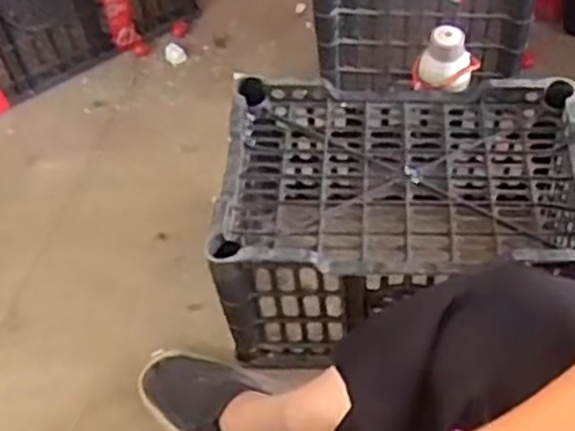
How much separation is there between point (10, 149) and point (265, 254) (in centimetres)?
54.1

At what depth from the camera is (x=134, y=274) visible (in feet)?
3.33

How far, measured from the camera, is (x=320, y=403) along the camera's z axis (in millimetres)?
707

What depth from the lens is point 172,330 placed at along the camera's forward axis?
972 mm

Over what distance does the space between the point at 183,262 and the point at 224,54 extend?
40.2 centimetres

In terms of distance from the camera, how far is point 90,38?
47.43 inches

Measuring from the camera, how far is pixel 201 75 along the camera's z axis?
1217mm

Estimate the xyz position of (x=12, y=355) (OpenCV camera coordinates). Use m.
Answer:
(-0.312, 0.162, 0.955)

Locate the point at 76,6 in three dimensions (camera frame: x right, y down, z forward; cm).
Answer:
(-29.3, -29.9, 115.2)

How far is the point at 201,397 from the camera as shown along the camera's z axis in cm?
84.1

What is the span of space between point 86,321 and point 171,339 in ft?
0.35

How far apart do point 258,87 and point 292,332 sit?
0.28 meters

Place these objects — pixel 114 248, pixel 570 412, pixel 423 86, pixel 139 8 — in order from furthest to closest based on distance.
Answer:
1. pixel 139 8
2. pixel 114 248
3. pixel 423 86
4. pixel 570 412

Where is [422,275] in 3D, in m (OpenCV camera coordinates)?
(0.135, 0.060, 0.757)

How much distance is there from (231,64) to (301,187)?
0.45 m

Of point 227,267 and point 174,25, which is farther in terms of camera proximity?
point 174,25

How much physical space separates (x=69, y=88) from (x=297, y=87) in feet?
1.46

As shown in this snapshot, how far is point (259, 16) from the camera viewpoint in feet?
4.23

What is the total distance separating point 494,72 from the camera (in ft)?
3.41

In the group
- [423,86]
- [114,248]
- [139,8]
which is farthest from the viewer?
[139,8]

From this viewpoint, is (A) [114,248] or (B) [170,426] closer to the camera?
(B) [170,426]

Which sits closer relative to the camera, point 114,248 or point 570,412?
point 570,412

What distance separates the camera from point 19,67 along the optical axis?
116.2cm
